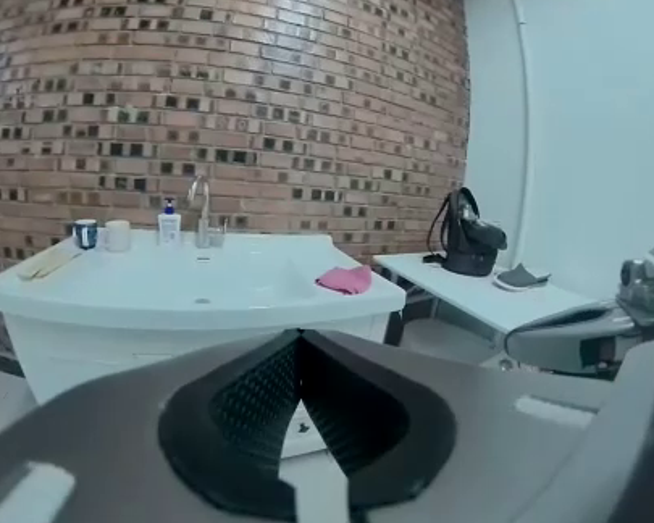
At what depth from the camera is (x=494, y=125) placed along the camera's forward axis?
1.100 metres

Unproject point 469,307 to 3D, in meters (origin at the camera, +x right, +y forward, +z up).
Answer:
(0.428, 0.707, -0.149)

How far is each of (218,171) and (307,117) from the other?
0.418 metres

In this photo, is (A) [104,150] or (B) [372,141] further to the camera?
(B) [372,141]

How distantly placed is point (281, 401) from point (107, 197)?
99.5 centimetres

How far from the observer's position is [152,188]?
0.722m

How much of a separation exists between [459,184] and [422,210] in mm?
340

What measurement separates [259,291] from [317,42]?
994mm

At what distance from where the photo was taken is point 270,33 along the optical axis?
2.210 feet

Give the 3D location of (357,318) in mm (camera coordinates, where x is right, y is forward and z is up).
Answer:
(81, 651, -151)

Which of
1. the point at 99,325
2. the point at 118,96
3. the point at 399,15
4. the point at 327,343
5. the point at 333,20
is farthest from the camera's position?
the point at 399,15

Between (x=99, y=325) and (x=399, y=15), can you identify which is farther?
(x=399, y=15)

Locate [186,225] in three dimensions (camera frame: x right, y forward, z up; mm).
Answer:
(-526, 819, 123)

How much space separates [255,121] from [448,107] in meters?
1.069

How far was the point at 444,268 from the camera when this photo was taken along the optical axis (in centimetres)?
103.6

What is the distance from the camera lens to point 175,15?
50.5 centimetres

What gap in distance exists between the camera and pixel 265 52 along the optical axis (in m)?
0.699

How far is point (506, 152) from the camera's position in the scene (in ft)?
3.554

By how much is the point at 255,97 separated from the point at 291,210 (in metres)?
0.471

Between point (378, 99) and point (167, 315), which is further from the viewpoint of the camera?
point (378, 99)

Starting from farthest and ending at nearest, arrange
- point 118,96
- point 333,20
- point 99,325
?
point 333,20 → point 118,96 → point 99,325

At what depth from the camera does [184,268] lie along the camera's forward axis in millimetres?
630

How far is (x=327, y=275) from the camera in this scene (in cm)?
72.9
